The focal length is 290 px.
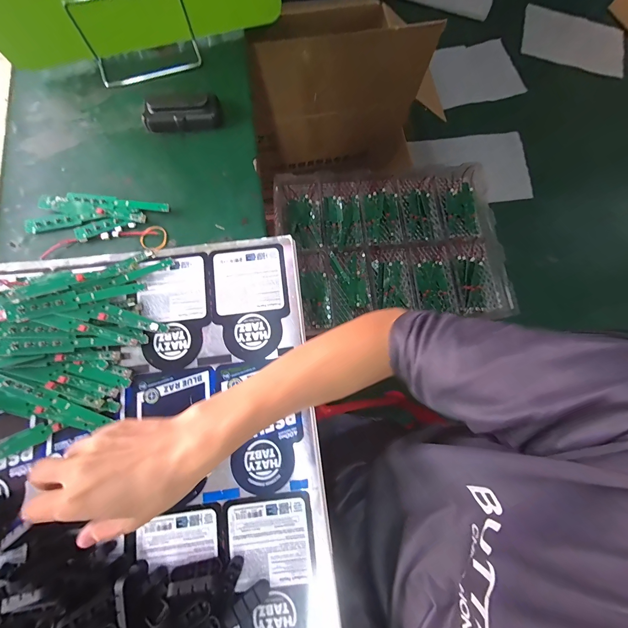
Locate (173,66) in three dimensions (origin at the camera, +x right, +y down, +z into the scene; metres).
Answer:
(-0.220, -0.389, 0.458)

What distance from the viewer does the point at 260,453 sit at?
0.33 meters

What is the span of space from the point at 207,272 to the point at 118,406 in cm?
18.3

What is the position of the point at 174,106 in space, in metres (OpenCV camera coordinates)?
(-0.199, -0.294, 0.415)

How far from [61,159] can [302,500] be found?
54.9 cm

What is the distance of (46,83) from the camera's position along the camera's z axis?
0.43 meters

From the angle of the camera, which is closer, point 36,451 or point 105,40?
point 36,451

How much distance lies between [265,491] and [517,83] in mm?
2264

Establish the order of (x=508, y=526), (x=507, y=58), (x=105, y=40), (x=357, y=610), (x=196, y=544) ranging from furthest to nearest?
(x=507, y=58)
(x=105, y=40)
(x=357, y=610)
(x=196, y=544)
(x=508, y=526)

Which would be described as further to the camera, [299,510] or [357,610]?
[357,610]

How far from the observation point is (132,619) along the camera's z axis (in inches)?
10.44

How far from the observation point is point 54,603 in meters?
0.27

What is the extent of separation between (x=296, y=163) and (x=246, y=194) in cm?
59.5

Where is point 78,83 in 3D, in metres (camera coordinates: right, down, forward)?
(-0.352, -0.345, 0.437)

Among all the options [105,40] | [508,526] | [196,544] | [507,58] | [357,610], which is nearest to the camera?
[508,526]

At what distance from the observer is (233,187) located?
410mm

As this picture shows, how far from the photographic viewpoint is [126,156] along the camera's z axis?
0.41 meters

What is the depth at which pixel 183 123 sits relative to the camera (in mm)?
417

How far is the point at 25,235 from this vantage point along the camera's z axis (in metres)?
0.38

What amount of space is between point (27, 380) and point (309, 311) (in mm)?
491

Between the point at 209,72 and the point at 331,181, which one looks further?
the point at 331,181

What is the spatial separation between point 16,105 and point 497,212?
206.9 centimetres

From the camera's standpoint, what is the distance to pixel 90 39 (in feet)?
1.41
